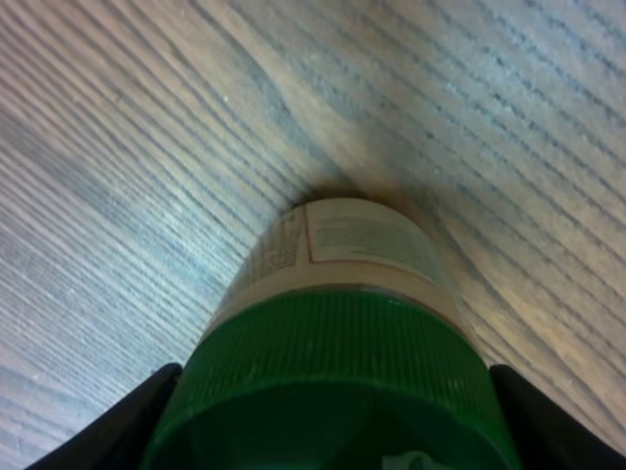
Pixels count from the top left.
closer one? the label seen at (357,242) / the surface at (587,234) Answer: the label seen at (357,242)
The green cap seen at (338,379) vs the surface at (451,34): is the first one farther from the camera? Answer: no
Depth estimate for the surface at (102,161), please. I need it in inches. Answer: ~5.7 in
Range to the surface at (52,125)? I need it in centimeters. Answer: ~14.3 cm
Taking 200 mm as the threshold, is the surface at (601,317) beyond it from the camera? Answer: no
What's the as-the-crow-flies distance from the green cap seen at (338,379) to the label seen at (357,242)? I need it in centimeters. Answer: ~4.4 cm
